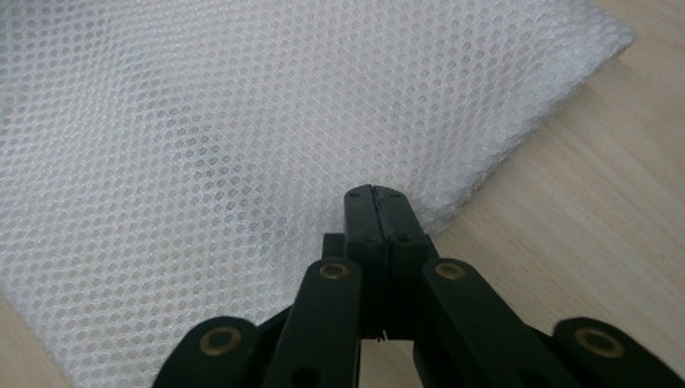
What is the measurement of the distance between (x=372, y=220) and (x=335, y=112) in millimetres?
48

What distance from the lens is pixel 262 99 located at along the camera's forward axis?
126 millimetres

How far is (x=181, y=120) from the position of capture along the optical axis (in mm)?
129

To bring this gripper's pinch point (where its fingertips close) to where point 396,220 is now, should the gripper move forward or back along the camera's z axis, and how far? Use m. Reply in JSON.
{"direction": "back", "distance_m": 0.029}

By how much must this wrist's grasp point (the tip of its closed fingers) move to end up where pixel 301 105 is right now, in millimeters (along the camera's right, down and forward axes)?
(-23, -38, 12)

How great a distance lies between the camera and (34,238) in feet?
0.41

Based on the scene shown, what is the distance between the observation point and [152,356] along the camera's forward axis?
0.10 m

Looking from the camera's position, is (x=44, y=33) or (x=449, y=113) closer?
(x=449, y=113)

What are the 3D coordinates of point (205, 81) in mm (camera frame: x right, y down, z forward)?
(-50, -42, 130)

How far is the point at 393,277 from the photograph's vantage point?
76 mm

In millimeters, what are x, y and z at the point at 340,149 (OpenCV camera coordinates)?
(-1, -13, 102)

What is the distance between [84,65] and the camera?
0.14m

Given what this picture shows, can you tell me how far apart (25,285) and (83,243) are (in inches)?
0.81

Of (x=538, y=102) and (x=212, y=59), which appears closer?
(x=538, y=102)

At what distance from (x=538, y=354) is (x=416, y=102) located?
0.232 ft

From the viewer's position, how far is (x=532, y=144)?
11.1cm

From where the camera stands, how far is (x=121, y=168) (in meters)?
0.12

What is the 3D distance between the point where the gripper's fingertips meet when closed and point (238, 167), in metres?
0.05

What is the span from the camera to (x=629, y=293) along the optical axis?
0.10m

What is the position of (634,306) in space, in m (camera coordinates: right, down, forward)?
(0.087, 0.033, 0.103)

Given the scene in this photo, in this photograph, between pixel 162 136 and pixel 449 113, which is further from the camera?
pixel 162 136

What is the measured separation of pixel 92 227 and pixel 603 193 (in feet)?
0.53

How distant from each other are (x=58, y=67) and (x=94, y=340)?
114 mm

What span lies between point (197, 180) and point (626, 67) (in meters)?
0.14

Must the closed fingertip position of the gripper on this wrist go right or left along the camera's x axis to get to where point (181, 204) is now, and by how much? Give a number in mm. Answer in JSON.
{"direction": "left", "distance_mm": 58}
